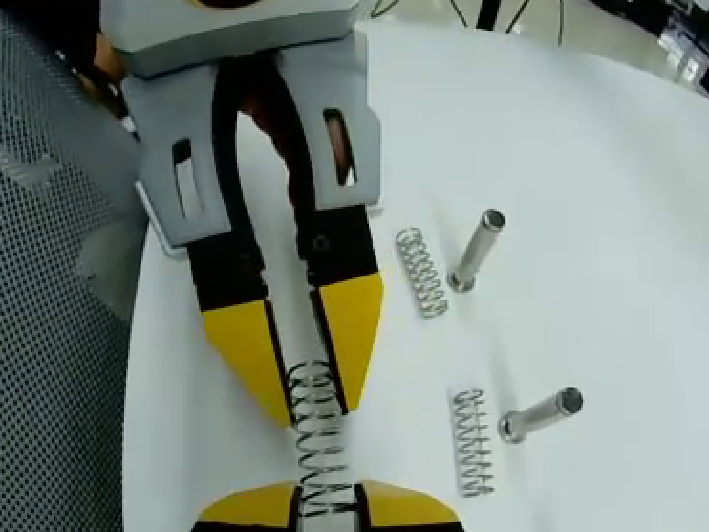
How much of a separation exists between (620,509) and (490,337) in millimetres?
130

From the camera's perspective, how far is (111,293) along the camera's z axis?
223 millimetres

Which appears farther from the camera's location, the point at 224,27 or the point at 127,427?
the point at 127,427

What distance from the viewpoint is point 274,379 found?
0.415ft

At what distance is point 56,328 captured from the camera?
17.4 centimetres

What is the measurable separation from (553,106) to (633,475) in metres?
0.34

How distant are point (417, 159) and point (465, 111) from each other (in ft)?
0.29

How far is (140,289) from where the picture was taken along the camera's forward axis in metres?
0.21

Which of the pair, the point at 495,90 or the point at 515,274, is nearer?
the point at 515,274

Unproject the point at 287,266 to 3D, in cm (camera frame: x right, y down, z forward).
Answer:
(-3.8, 0.0, 22.9)

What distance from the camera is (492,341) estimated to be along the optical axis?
21.1 cm

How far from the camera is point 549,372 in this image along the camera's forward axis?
20.3cm

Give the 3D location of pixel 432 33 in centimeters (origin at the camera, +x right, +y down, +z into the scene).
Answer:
(9.8, -27.8, 42.1)

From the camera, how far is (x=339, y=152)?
0.13 m

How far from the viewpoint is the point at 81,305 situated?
19.7 centimetres

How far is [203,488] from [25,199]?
0.594ft

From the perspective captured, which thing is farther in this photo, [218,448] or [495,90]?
[495,90]

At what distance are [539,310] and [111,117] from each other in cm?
31.2

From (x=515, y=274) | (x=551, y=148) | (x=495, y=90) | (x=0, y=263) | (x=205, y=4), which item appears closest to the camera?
(x=205, y=4)

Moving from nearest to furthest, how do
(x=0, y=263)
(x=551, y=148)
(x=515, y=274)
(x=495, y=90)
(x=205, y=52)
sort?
(x=205, y=52), (x=0, y=263), (x=515, y=274), (x=551, y=148), (x=495, y=90)

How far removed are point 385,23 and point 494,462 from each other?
0.46 m

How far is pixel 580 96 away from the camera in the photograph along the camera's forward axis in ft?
1.25

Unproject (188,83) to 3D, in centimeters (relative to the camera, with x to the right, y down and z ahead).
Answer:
(-5.1, -6.0, 11.3)
